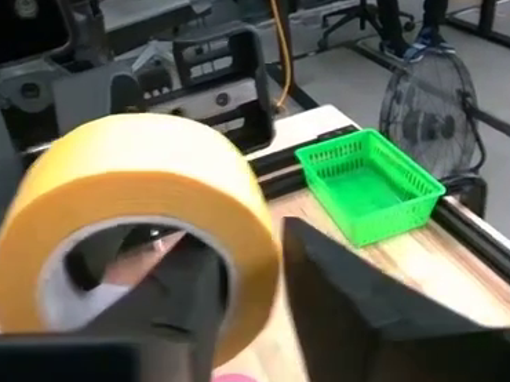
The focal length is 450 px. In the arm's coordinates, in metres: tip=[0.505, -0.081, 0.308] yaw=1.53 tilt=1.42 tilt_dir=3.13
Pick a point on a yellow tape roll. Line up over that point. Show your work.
Yellow tape roll: at (142, 168)
Where the gripper would land: (257, 233)
Error right in the image ≈ -0.017 m
Error up in the image ≈ -0.018 m, ignoring height (the point only appears above the landing spot because of the viewpoint)
Image right, in the arm's axes = (cos(yaw), sin(yaw)) = (cos(1.53), sin(1.53)) = (0.041, 0.999)
Image up, in the arm's axes = (-sin(yaw), cos(yaw)) = (-0.999, 0.041)
Move = error right * image right + error up * image up = -0.017 * (0.041, 0.999) + (-0.018) * (-0.999, 0.041) = (0.017, -0.018) m
Target = tip + move = (0.505, -0.081) + (0.017, -0.018) = (0.522, -0.099) m
Distance to move = sqrt(0.017^2 + (-0.018)^2) = 0.025 m
Lined up to begin with (within 0.02 m)? 0.025 >= 0.02, so no
